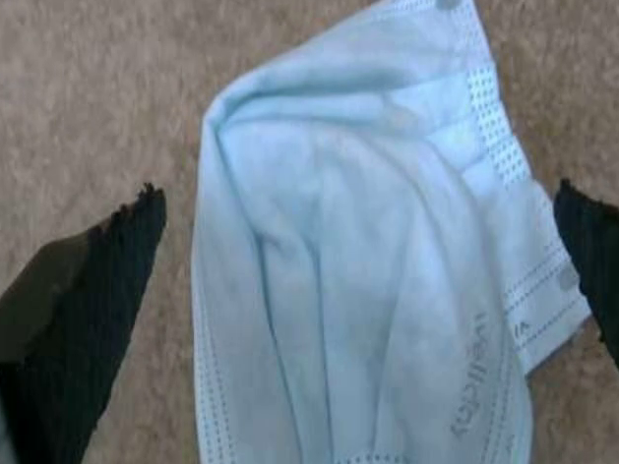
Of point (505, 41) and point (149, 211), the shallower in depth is point (149, 211).
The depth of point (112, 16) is 155 millimetres.
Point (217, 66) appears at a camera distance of 152 millimetres.
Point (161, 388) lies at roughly 140 millimetres from the camera.
